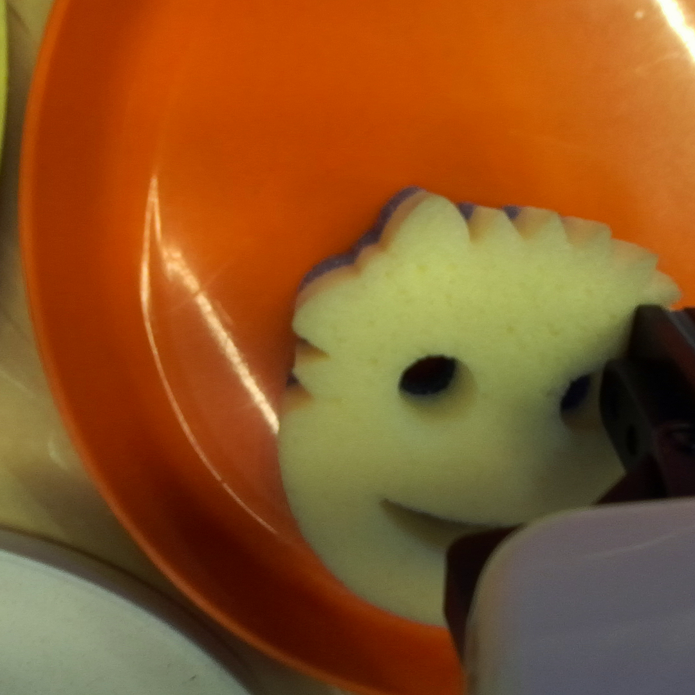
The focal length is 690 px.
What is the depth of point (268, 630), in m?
0.189
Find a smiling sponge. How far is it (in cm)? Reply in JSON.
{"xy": [461, 329], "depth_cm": 15.0}
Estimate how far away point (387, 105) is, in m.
0.169
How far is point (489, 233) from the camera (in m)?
0.143
